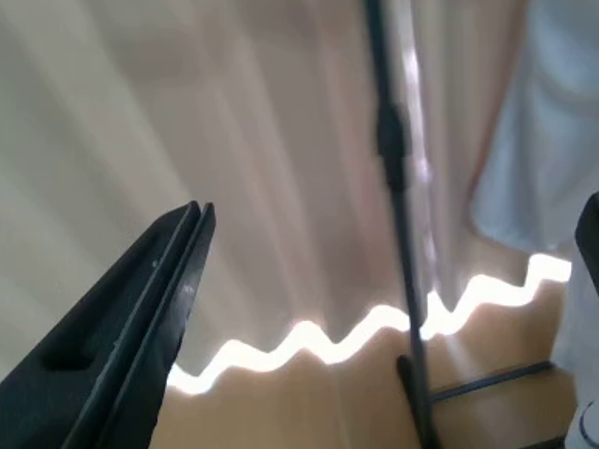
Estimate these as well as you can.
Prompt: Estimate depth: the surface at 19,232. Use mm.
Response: 872 mm.

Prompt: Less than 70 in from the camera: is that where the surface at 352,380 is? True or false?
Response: True.

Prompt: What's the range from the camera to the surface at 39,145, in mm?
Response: 770 mm.

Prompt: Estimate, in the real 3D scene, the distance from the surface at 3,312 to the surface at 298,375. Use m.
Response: 0.604 m.

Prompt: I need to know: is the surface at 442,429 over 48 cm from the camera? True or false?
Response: True.

